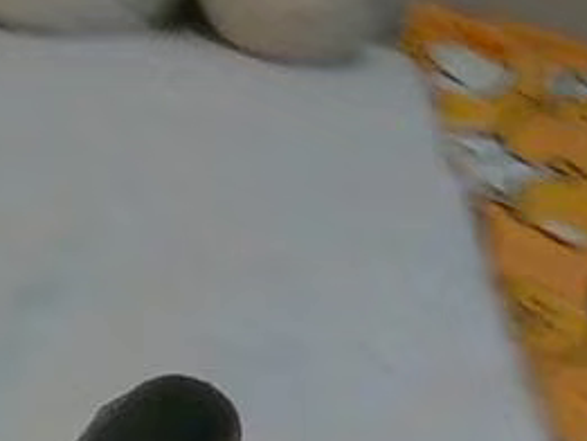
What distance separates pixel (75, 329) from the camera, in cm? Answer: 46.1 centimeters.
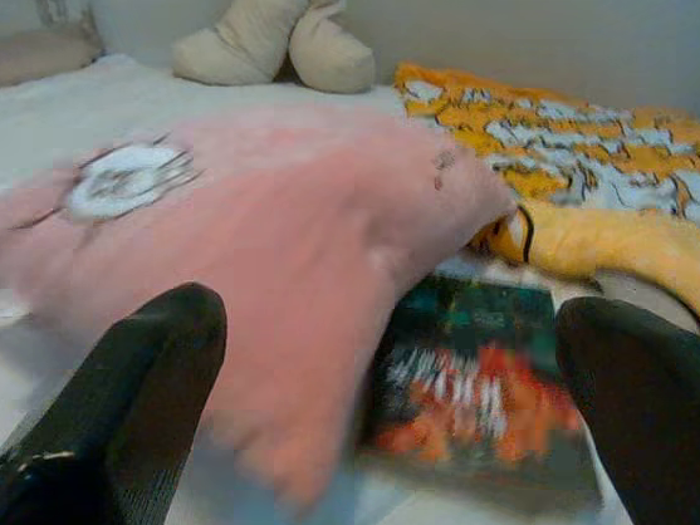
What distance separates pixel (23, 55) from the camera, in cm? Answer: 99.9 centimeters.
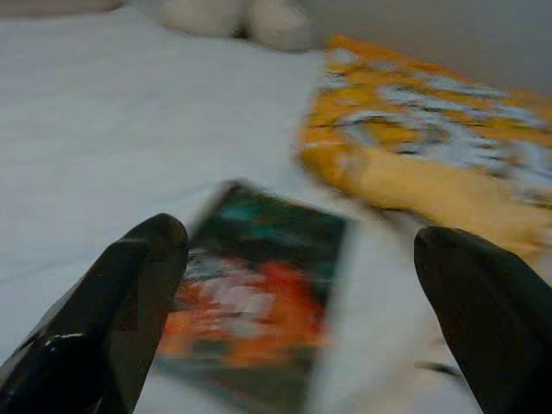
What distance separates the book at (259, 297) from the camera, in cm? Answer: 26.0 centimeters.
